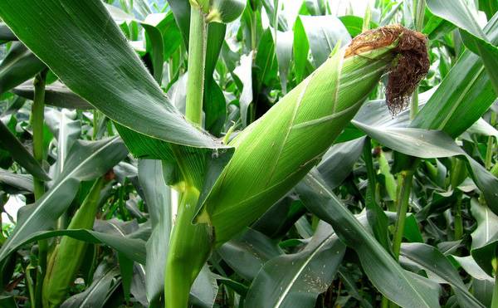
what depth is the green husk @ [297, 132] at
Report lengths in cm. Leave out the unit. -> 65.0
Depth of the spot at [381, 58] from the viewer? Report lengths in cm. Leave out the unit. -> 66.3
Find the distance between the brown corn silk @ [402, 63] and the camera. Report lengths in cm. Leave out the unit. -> 68.4
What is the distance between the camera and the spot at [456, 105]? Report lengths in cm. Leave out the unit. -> 85.1
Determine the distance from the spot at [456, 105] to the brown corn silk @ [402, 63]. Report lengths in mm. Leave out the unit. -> 198
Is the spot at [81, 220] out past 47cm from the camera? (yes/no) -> yes
